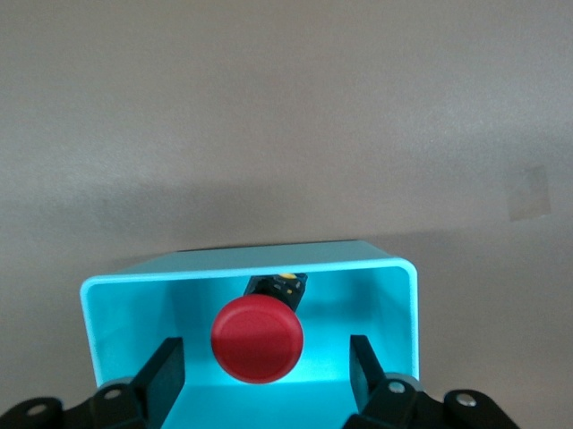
Which of the image's two halves, left or right, should you print if you want the part of the cyan tray at [398, 295] in the print? Return JSON.
Answer:
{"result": "right"}
Would the horizontal pixel coordinate of the centre be smaller than that of the cyan tray at [398, 295]? Return JSON.
Answer:
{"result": "yes"}
